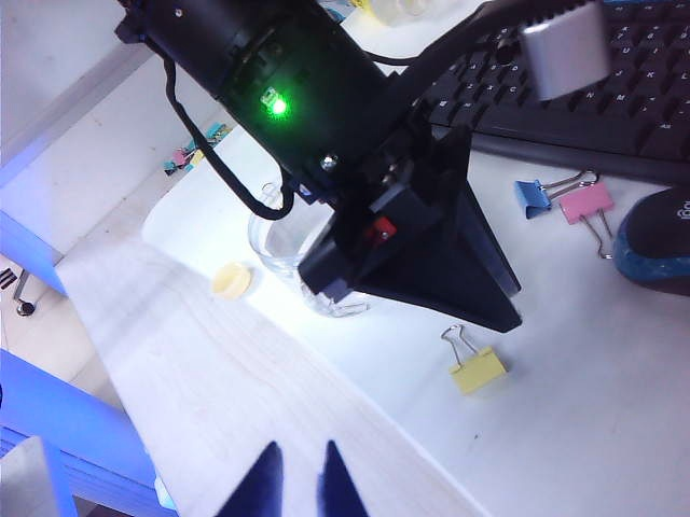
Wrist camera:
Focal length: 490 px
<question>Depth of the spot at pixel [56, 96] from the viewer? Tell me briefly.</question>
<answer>It's about 68 centimetres away.</answer>
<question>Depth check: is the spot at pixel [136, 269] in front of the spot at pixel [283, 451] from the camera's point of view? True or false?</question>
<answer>false</answer>
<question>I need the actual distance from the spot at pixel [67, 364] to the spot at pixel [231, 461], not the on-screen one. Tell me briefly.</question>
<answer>That's roughly 200 centimetres.</answer>
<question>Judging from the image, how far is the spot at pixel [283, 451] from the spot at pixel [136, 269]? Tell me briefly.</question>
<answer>Around 38 centimetres, point to point.</answer>
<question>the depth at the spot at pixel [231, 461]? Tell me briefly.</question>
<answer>Estimated at 38 centimetres.</answer>
